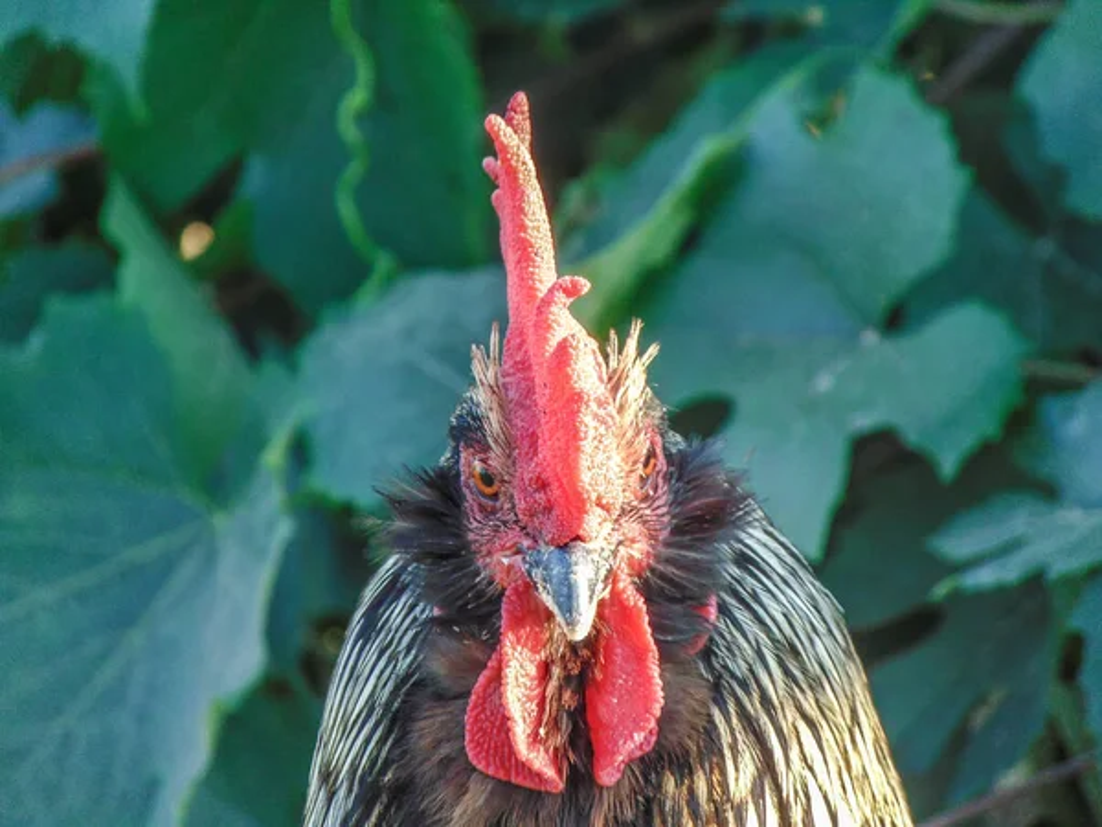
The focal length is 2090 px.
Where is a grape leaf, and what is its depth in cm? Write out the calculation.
Position in the image: (831, 304)
Edge pixels: (812, 557), (860, 72)
Apparent size = sqrt((860 - 812)^2 + (557 - 72)^2) = 487 px
True size ≈ 12.0 cm
Distance = focal length * true size / apparent size = 2090 * 12.0 / 487 = 51.5 cm
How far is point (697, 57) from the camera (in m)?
0.64
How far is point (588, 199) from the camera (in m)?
0.59
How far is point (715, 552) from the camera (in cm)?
39.1
